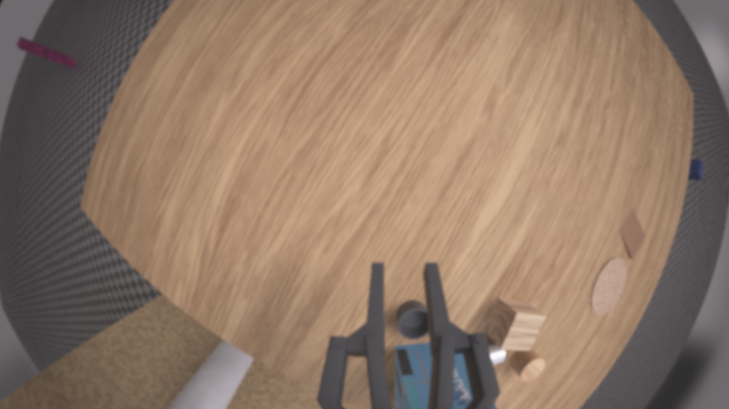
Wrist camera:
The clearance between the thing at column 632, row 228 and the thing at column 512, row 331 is 19.5 cm.
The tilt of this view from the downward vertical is 4 deg.
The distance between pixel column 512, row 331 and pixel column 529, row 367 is 8.2 cm.
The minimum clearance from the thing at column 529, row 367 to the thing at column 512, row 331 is 3.2 cm.
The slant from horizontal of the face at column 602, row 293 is 0 deg.
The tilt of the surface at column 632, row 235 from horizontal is 8 deg.
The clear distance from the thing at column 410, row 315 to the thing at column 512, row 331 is 7.6 cm.
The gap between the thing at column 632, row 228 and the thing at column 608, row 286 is 1.6 cm.
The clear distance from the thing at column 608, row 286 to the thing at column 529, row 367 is 11.5 cm.
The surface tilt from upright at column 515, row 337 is 89 deg.
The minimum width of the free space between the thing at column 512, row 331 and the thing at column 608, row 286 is 12.7 cm.
